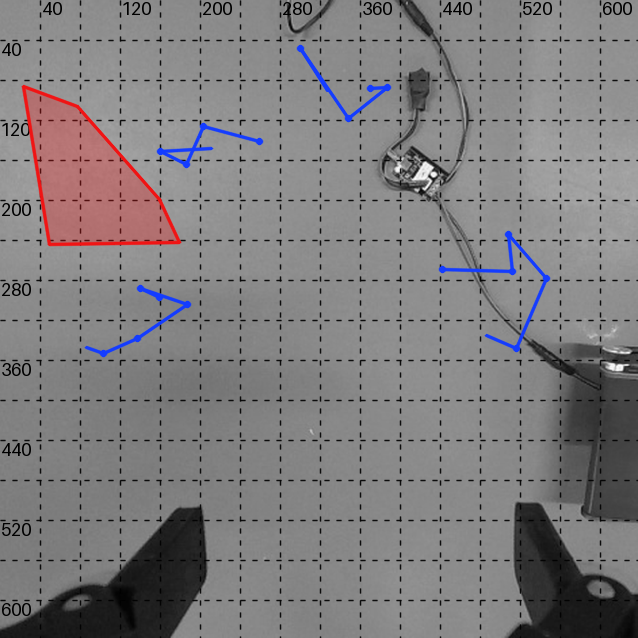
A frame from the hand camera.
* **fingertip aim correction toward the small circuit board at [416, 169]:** right by 3.1 centimeters; up by 18.2 centimeters
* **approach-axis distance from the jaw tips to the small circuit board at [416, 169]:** 39.3 centimeters
